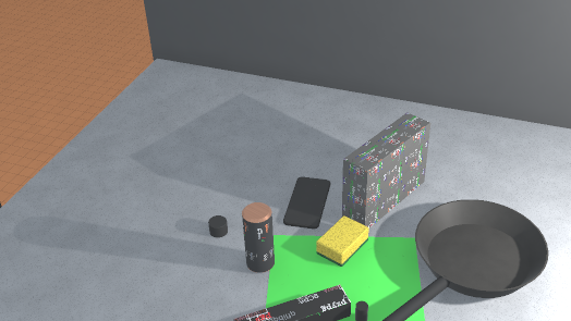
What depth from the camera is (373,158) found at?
4.332ft

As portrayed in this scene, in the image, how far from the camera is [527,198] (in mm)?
1449

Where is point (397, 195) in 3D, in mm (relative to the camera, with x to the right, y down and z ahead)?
(228, 71, 1428)

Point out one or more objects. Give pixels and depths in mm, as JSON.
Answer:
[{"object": "phone", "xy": [307, 202], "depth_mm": 1448}, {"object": "pan", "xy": [474, 252], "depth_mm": 1325}, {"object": "box", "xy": [385, 170], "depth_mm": 1342}, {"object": "can", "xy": [258, 236], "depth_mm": 1247}]

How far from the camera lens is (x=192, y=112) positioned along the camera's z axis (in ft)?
5.723

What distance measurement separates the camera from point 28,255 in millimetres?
1367

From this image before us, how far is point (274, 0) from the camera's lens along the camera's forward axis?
1.724 meters

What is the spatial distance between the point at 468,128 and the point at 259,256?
656mm

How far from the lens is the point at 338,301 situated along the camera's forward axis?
3.930 ft

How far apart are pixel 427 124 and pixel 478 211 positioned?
0.200 meters

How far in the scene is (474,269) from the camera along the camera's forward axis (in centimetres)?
129.2

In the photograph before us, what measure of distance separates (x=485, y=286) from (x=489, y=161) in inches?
15.01

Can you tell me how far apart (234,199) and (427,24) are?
60.4cm

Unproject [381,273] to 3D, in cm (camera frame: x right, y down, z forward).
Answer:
(17.8, 20.9, 129.6)

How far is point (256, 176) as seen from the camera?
1.535 meters
